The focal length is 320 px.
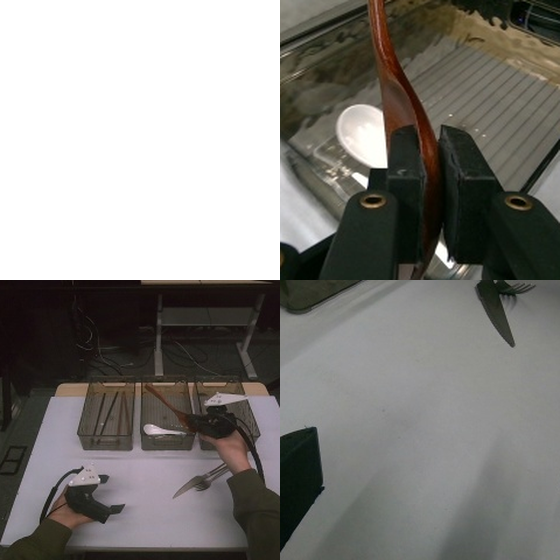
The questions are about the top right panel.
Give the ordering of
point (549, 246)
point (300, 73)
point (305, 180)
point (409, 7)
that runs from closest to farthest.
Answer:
point (549, 246), point (305, 180), point (300, 73), point (409, 7)

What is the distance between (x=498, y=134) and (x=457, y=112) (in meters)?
0.040

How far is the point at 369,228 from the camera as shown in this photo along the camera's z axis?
5.9 cm

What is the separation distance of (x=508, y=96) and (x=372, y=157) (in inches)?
5.66

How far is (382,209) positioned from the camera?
6.5cm

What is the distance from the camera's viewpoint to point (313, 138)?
253mm

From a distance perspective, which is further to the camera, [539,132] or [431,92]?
[431,92]

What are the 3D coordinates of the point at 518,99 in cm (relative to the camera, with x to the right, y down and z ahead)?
(9.0, -3.8, 29.6)

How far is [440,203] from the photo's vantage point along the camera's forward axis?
8.6cm

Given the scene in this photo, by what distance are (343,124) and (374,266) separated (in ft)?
0.651

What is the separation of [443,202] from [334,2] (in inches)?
15.24

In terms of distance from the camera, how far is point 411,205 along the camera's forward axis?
0.072m

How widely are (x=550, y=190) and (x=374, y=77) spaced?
6.44 inches

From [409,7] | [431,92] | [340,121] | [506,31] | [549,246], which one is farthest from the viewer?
[506,31]

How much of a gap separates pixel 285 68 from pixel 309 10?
200mm

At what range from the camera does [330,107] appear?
25.0 cm

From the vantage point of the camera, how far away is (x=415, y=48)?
0.949ft

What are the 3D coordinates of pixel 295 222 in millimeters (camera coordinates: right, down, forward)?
(-87, 57, 214)

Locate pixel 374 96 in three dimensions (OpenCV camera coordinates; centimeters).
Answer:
(-4.1, -3.9, 28.0)

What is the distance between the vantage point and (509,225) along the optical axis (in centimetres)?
6.3

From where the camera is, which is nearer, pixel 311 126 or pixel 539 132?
pixel 311 126

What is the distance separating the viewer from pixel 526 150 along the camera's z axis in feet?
0.846

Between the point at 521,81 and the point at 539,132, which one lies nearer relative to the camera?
the point at 539,132
